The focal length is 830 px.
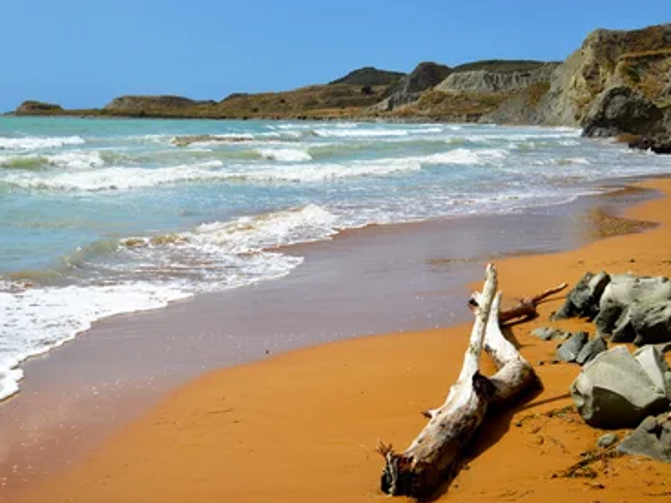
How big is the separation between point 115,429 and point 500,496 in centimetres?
246

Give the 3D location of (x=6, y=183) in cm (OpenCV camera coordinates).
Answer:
(-861, -179, 2141)

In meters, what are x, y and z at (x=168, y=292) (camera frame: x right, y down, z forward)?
(-1.83, 0.45, 9.06)

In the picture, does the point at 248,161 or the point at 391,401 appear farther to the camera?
the point at 248,161

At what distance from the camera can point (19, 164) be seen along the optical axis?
28.0 m

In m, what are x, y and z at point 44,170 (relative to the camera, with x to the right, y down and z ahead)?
(-9.49, -2.65, 26.72)

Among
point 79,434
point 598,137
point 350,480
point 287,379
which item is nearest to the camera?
point 350,480

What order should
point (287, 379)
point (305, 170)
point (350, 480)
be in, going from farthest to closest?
point (305, 170) > point (287, 379) > point (350, 480)

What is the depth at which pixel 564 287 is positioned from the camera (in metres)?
7.92

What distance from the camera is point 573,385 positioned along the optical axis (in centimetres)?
461

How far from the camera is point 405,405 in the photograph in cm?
529

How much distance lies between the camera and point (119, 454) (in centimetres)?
470

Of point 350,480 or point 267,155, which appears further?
point 267,155

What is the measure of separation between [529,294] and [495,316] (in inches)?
80.5

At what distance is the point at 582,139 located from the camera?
51.6 m

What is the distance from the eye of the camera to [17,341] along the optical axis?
22.8 feet

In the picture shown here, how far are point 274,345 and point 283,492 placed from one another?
9.53 ft

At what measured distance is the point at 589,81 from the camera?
7398 cm

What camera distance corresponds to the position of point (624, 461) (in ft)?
13.0

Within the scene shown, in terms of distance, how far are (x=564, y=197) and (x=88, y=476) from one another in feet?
53.5

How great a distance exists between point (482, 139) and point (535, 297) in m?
46.5

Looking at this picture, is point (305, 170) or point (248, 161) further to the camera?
point (248, 161)

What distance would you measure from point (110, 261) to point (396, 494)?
25.5ft
